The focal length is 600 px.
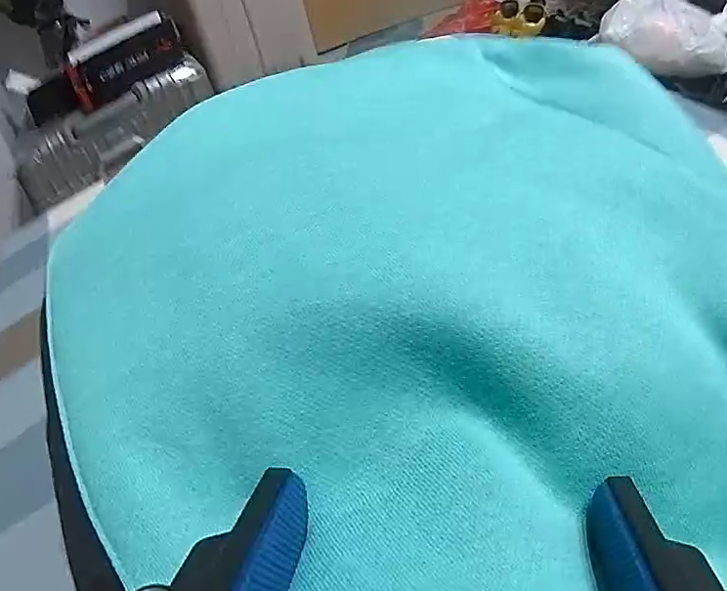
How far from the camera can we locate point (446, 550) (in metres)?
0.11

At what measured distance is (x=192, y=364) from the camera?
14.1cm

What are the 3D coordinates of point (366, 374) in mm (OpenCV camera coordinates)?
(1, 17, 131)

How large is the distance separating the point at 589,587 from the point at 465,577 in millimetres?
23

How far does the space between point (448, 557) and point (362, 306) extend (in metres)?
0.06

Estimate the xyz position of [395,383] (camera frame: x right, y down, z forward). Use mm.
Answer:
(7, 19, 129)

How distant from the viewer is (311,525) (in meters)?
0.12

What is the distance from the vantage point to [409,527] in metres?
0.11

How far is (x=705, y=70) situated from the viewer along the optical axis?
1041 mm

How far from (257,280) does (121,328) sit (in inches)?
1.59

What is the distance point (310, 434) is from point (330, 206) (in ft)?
0.20

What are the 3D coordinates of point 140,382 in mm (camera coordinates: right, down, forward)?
(-56, 20, 142)

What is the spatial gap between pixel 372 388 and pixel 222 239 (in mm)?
61

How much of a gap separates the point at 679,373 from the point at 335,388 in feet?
0.27

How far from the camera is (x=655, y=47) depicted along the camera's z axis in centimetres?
104.1

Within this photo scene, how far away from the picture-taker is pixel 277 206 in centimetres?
16.3

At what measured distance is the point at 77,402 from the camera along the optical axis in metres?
0.14

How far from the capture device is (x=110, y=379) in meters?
0.14
